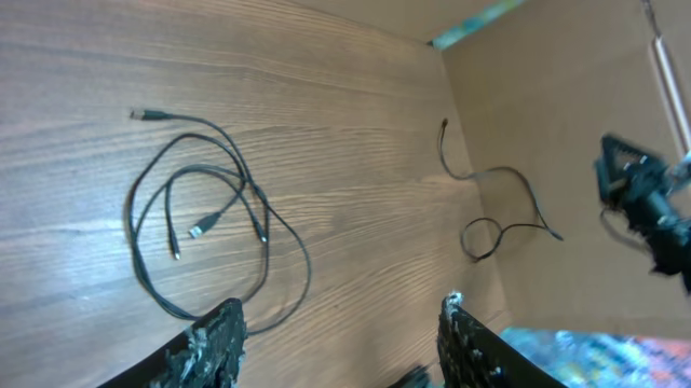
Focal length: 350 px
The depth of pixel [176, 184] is 468 millimeters.
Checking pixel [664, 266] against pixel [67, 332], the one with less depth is pixel [67, 332].
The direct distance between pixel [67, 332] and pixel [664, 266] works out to 761 millimeters.
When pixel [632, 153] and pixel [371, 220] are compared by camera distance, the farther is pixel [371, 220].
